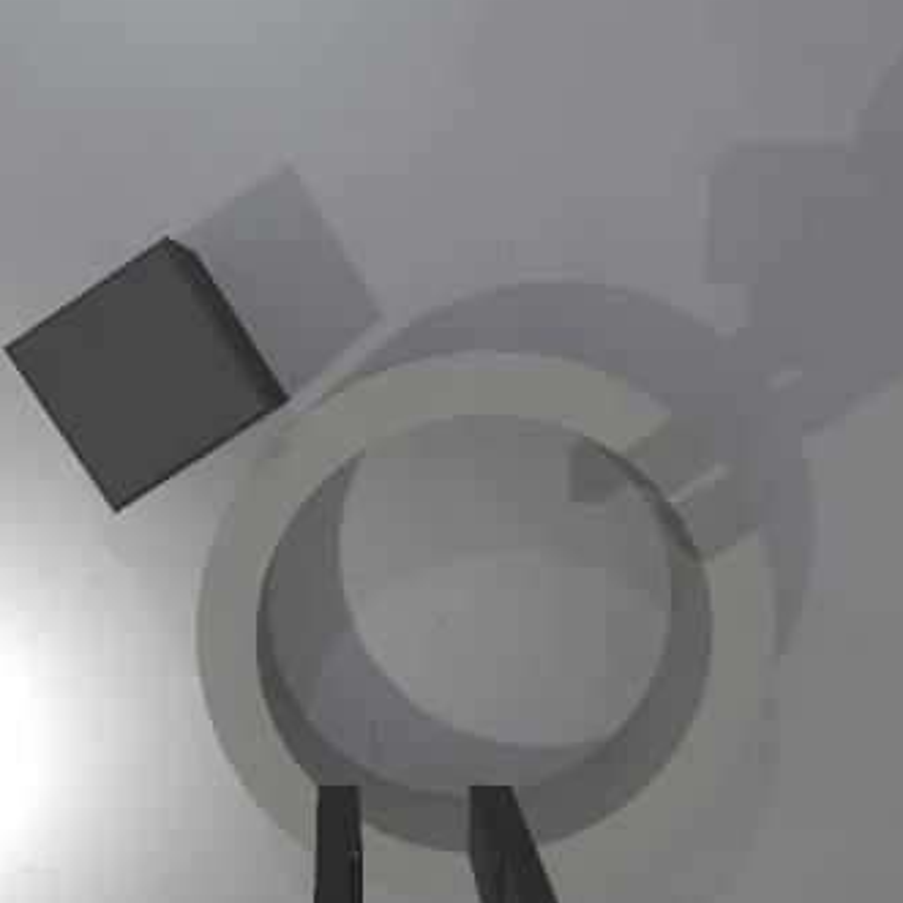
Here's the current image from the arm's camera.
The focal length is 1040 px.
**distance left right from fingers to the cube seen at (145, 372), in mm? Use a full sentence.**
The arm's lateral step to align the jaws with the cube seen at (145, 372) is 39 millimeters left.

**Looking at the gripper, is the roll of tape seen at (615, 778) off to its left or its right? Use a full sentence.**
To bring the tool in line with the roll of tape seen at (615, 778), nudge it right.

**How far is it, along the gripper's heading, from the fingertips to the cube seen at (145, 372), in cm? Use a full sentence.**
In the pointing direction, the distance still to close between the jaws and the cube seen at (145, 372) is 4.2 centimeters.

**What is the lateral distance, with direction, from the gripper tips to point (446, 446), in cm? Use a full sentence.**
The side-to-side move that centers the gripper on point (446, 446) is 1.1 centimeters right.

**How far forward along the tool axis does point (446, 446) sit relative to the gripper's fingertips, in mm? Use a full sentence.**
Along where the gripper points, the separation between its tips and point (446, 446) is 71 millimeters.

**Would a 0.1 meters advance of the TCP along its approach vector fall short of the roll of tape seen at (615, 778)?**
no

